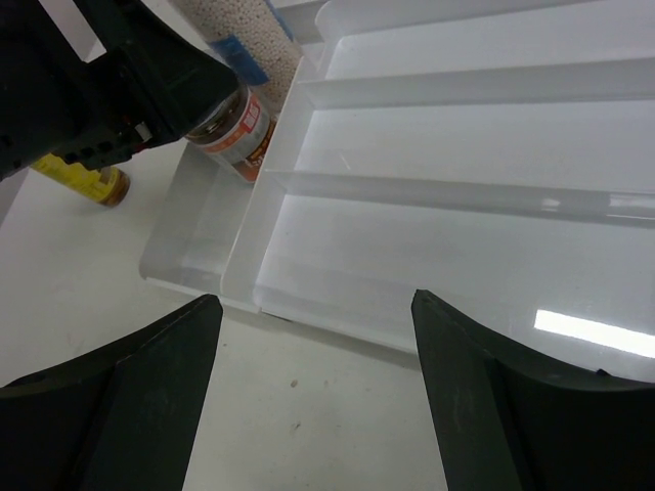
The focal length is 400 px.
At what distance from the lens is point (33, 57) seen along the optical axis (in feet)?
0.596

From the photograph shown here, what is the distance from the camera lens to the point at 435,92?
0.288m

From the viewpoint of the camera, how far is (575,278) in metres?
0.218

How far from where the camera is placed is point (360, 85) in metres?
0.307

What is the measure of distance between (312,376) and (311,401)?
0.016 m

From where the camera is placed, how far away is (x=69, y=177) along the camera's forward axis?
0.396m

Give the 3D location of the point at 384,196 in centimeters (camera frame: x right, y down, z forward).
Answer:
(3.9, -3.7, 28.7)

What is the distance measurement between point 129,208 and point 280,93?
21.4 centimetres

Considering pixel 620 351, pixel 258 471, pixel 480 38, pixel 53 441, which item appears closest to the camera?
pixel 53 441

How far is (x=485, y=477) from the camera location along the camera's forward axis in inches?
3.23

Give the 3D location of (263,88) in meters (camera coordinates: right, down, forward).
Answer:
(-0.056, -0.136, 0.340)

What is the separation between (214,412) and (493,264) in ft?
0.727

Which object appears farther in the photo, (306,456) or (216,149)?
(216,149)

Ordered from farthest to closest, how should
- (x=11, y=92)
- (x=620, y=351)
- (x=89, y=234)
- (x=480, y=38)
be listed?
(x=89, y=234) → (x=480, y=38) → (x=620, y=351) → (x=11, y=92)

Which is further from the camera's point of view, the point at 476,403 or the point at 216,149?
the point at 216,149

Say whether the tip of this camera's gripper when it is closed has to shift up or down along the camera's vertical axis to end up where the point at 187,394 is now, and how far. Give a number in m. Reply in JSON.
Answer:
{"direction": "down", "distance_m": 0.023}

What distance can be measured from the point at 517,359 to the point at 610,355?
0.159 m

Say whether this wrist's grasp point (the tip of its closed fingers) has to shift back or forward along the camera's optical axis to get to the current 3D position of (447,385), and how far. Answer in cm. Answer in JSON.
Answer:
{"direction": "back", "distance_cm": 4.3}

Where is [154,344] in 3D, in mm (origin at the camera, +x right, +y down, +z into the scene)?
(-42, 23, 96)

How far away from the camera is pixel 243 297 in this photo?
30.0 centimetres

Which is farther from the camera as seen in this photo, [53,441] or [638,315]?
[638,315]

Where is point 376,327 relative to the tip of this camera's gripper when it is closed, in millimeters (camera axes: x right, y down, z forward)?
(35, 31, 110)

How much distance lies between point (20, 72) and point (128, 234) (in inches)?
10.12

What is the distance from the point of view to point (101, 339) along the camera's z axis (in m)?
0.380

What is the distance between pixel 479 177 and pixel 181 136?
18.4 centimetres

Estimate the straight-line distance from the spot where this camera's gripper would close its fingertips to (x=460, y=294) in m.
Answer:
0.127

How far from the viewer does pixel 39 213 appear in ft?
1.710
